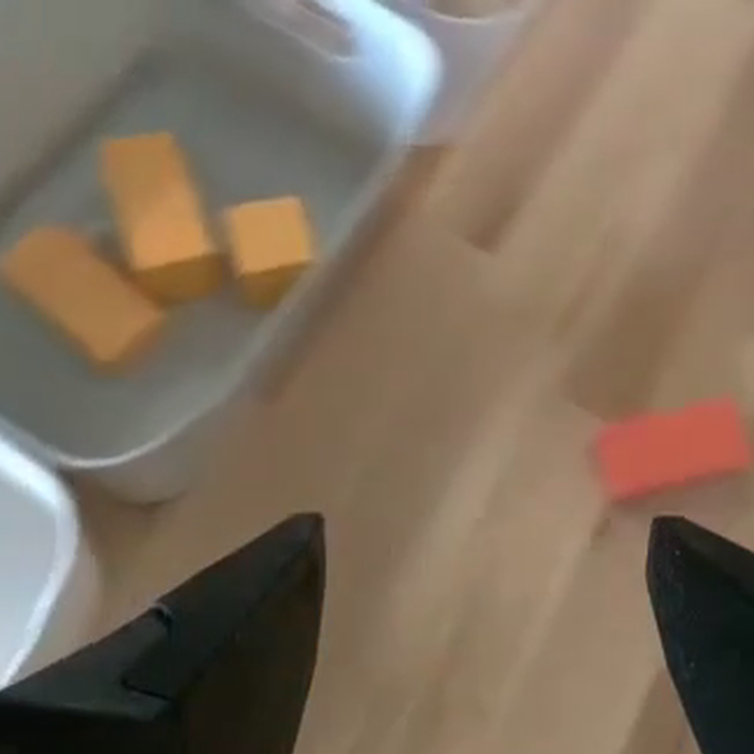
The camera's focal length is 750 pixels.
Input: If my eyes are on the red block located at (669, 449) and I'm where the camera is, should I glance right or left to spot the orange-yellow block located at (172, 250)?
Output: left
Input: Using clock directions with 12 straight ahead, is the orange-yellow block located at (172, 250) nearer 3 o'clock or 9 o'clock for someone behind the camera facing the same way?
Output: 9 o'clock
